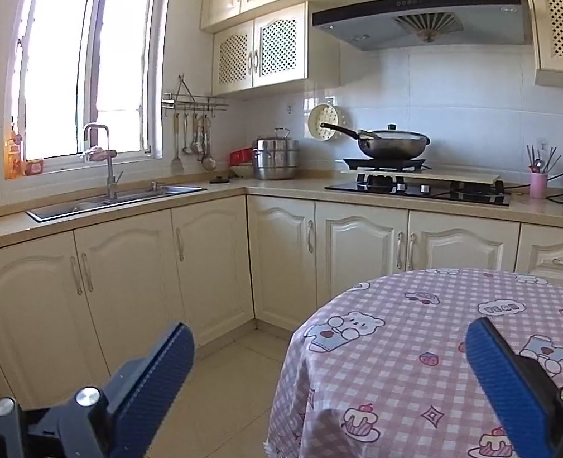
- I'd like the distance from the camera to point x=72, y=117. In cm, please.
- 157.4 cm
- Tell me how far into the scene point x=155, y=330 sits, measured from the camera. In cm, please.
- 135.6 cm
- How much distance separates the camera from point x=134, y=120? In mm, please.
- 1913 mm
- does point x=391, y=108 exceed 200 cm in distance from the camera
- no
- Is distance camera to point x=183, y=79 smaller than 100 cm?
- no
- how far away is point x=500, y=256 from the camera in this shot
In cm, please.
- 98.3 cm
